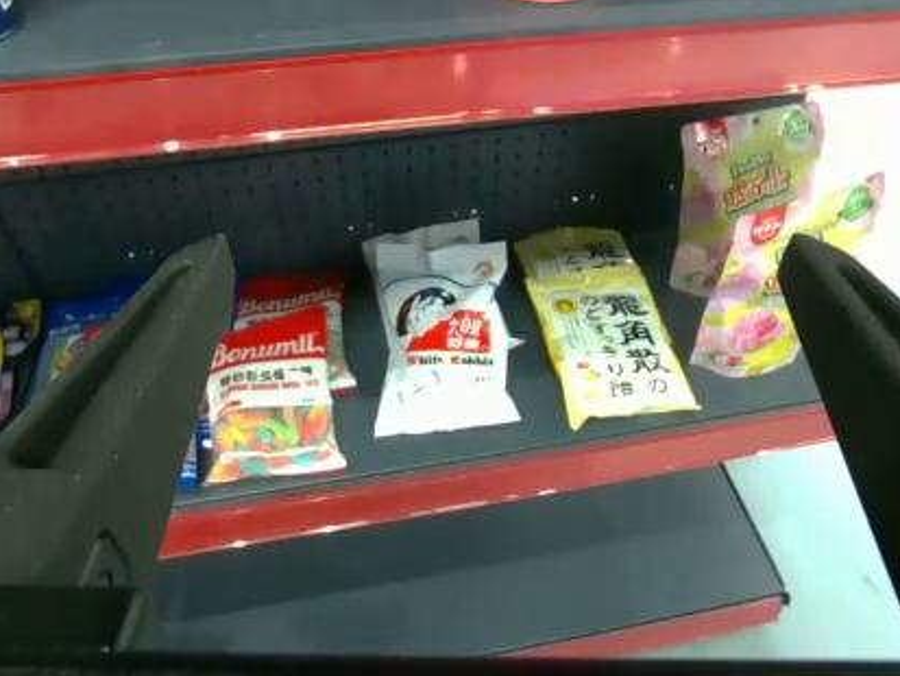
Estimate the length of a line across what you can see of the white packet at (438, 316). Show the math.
True size ≈ 19.8 cm
Endpoints: (433, 250), (448, 431)
Size in the image = √((448 - 433)² + (431 - 250)²) = 182 px
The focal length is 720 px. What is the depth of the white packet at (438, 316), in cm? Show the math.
Depth = focal length · true size / size in the image = 720 · 19.8 / 182 = 78.3 cm
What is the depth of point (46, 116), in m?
0.35
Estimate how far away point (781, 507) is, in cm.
123.1
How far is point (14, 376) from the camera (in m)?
0.75
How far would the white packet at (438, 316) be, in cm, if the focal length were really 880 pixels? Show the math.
Depth = focal length · true size / size in the image = 880 · 19.8 / 182 = 95.7 cm
